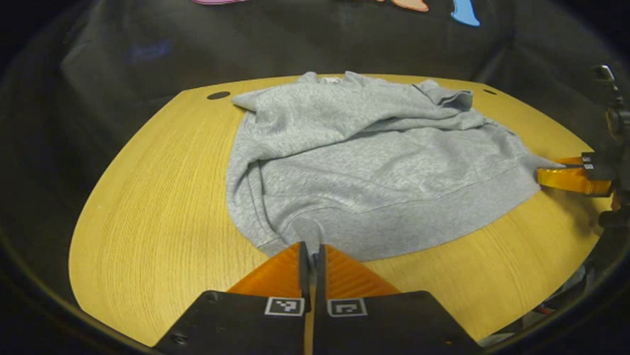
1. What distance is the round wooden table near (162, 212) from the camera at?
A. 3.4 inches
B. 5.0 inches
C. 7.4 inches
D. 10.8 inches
C. 7.4 inches
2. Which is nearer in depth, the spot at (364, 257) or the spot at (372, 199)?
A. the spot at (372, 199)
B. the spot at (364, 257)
B. the spot at (364, 257)
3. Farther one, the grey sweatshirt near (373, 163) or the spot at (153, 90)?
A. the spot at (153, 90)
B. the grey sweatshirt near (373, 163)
A. the spot at (153, 90)
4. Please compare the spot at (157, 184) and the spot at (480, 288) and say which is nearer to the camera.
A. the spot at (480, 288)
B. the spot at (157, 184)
A. the spot at (480, 288)
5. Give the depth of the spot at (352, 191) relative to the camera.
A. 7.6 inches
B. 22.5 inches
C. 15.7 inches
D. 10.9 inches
A. 7.6 inches
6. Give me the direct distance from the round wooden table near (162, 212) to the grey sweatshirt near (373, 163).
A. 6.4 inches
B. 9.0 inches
B. 9.0 inches
